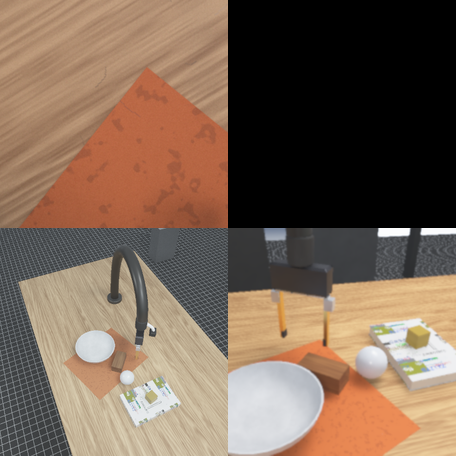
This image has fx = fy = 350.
Input: Judge whether the point at [38, 162] lies more than 10 cm away from the camera.
A: No
B: Yes
Output: B
Input: Tell me how far into the scene the point at [35, 73] sits, measured from the camera.
A: 30.6 cm
B: 15.5 cm
C: 60.5 cm
Output: B
Input: How far away does the point at [39, 126] sit from the point where this was shot?
A: 15.8 cm
B: 1.8 cm
C: 7.7 cm
D: 3.7 cm
Output: A
Input: the depth at the point at [175, 131]?
A: 16.1 cm
B: 23.9 cm
Output: A
Input: what is distance between the point at [39, 126] and the point at [191, 182]
A: 1.8 cm
B: 3.7 cm
C: 7.6 cm
Output: C
